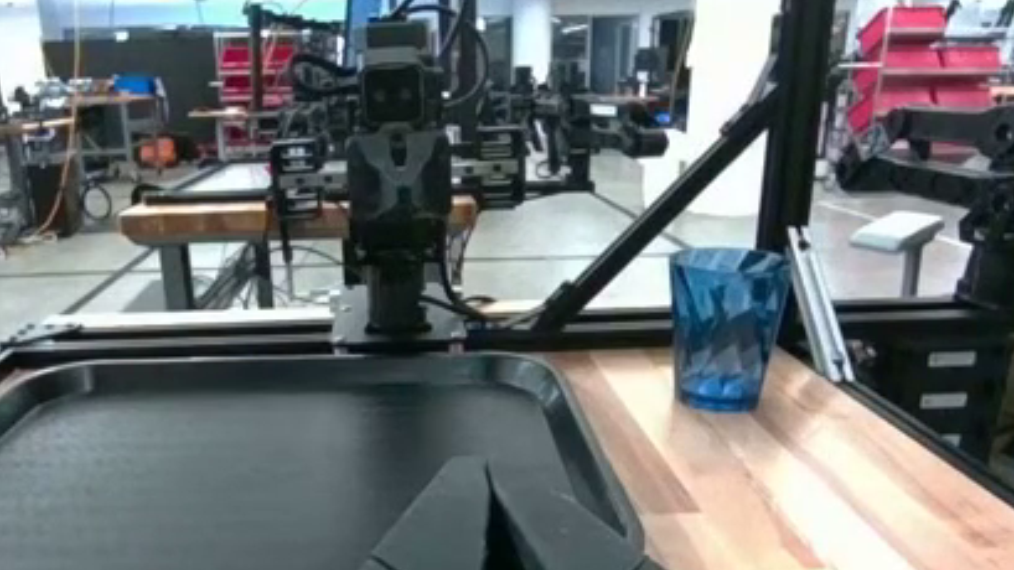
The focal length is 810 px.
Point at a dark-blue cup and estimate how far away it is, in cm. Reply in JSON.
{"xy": [727, 283], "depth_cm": 60.6}
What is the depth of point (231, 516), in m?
0.500
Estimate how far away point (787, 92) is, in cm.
71.5
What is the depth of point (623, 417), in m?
0.631
